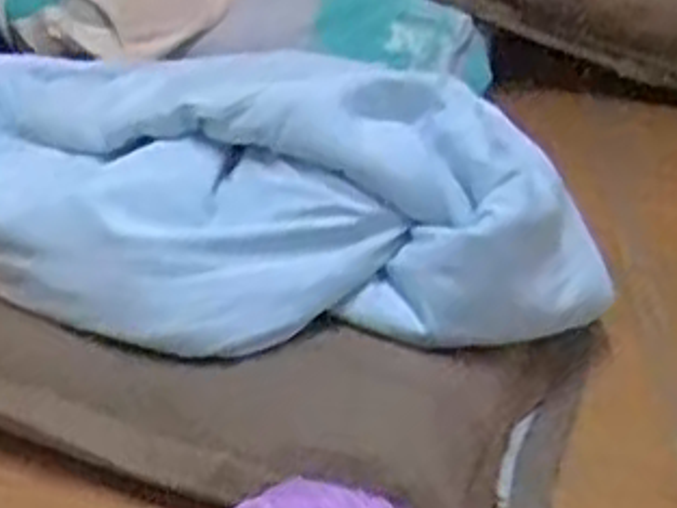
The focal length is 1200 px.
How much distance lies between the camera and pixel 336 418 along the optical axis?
2.734 feet

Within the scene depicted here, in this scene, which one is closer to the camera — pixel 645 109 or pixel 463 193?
pixel 463 193

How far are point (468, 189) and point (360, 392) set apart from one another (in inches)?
6.99

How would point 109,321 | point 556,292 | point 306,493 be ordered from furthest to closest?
point 556,292, point 109,321, point 306,493

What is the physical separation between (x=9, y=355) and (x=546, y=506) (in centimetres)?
39.1

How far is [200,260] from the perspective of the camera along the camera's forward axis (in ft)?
2.830

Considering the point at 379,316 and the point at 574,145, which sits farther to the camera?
the point at 574,145

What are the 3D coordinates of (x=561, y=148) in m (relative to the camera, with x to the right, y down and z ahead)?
(0.297, -0.141, 1.602)

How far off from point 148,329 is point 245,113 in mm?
170

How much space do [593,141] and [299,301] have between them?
794 millimetres

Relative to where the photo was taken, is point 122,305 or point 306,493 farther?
point 122,305

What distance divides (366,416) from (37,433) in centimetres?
23.0

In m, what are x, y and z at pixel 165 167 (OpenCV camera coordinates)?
(-0.125, -0.062, 0.864)

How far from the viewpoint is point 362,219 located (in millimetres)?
881

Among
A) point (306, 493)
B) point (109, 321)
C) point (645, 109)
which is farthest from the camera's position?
point (645, 109)

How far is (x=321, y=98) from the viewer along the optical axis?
87.8cm

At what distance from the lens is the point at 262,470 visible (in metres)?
0.822

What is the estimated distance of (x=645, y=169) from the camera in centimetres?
146.1

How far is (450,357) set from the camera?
0.853m

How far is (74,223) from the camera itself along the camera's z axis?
33.21 inches

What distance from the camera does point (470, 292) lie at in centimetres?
84.4

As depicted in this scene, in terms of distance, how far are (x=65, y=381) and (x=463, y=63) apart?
0.753 m

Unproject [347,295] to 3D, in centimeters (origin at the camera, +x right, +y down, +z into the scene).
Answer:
(0.6, 3.0, 87.1)
